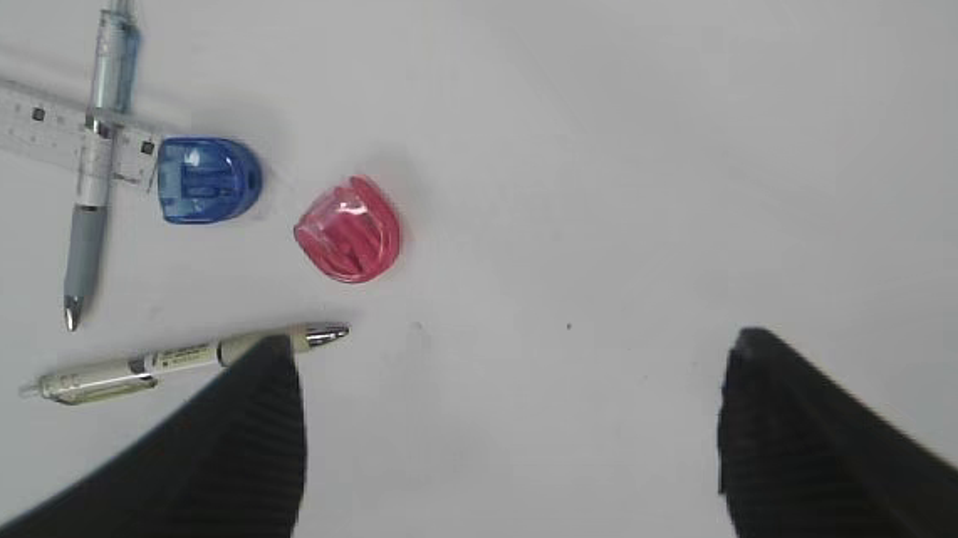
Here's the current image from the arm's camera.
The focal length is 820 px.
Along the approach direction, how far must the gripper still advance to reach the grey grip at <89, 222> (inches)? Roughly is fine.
9 in
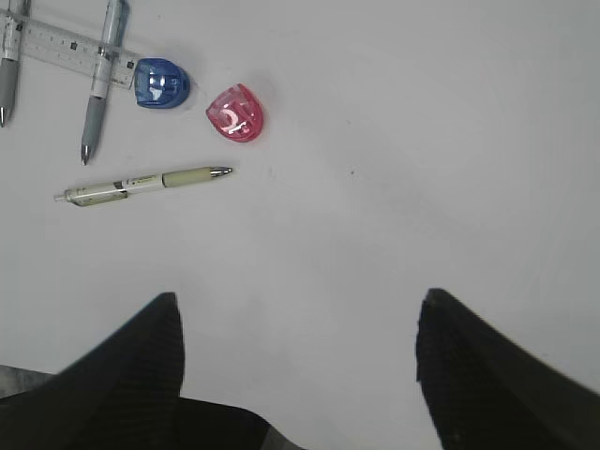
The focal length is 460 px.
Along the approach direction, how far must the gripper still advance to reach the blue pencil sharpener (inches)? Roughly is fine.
10 in
